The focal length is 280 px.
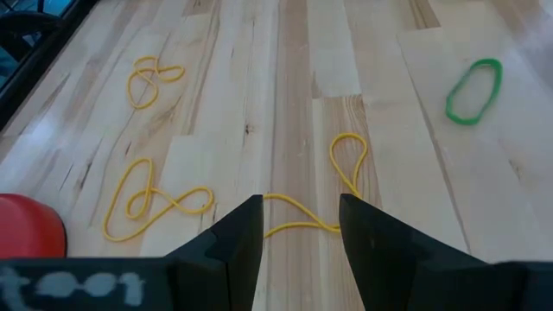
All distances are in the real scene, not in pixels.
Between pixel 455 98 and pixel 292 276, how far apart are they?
191 mm

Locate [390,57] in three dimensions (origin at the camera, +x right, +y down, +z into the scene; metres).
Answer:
(0.107, -0.097, 0.266)

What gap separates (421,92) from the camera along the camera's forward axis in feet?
0.774

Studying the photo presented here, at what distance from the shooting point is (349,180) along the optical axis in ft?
0.667

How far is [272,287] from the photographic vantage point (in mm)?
174

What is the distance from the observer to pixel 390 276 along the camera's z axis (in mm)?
68

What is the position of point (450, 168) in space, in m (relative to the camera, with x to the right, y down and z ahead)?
(0.120, 0.006, 0.194)

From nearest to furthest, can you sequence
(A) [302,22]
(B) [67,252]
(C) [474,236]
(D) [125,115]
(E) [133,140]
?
(C) [474,236]
(B) [67,252]
(E) [133,140]
(D) [125,115]
(A) [302,22]

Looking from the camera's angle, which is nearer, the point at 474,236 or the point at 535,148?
the point at 474,236

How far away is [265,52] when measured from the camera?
0.307 metres

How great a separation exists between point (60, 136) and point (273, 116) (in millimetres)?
231

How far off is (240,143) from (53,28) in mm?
379

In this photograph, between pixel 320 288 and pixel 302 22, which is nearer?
pixel 320 288

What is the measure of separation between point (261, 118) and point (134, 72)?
19.0 centimetres

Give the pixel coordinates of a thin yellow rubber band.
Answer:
[352,187]

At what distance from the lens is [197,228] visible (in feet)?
0.675

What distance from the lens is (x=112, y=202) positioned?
234 mm

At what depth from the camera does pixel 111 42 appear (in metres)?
0.386
